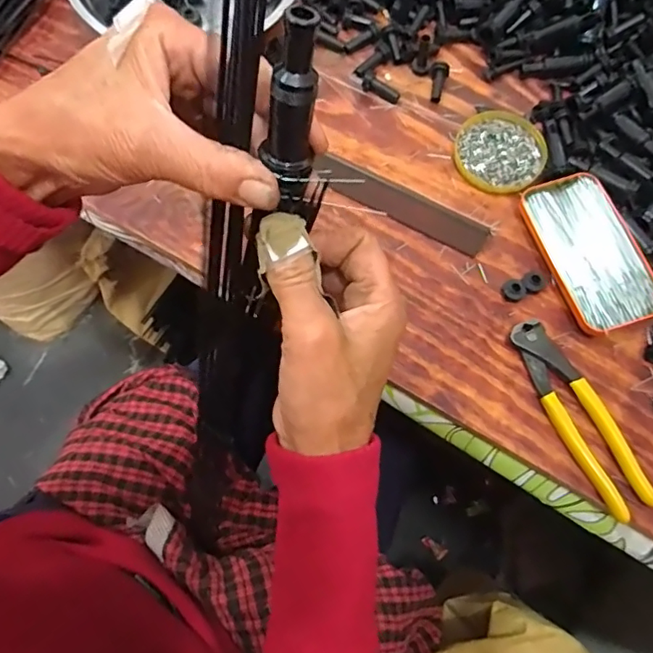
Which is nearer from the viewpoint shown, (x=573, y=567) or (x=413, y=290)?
(x=413, y=290)

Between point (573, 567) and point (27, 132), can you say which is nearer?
point (27, 132)

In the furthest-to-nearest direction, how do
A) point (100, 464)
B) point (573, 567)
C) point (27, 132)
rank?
point (573, 567), point (100, 464), point (27, 132)

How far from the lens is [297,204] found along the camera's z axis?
25.3cm

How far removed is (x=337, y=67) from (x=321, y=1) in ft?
0.266

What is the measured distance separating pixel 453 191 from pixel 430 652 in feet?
1.636

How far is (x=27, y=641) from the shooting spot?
0.260m

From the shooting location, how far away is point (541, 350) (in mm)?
437

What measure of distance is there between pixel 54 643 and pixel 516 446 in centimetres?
33.3

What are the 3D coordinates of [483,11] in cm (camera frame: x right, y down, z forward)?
(16.1, -32.1, 56.2)

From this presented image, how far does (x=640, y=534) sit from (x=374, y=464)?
0.963 ft

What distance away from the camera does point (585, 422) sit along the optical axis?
16.80 inches

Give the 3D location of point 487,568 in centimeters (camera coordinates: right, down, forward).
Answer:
(32.5, 48.9, 106.3)

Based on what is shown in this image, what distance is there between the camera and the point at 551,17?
54.7 cm

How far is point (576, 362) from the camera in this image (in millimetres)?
448

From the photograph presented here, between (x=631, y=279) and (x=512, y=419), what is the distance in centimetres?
16.4

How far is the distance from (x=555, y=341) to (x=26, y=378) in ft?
3.852

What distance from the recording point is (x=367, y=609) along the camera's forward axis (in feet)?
0.866

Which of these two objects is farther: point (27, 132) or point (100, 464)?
point (100, 464)

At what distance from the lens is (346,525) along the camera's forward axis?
24.8cm

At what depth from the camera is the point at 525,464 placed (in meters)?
0.422

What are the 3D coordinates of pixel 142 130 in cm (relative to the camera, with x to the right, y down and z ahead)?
(-7.6, -8.1, 22.8)

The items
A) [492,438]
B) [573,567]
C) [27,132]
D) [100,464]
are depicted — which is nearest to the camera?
[27,132]
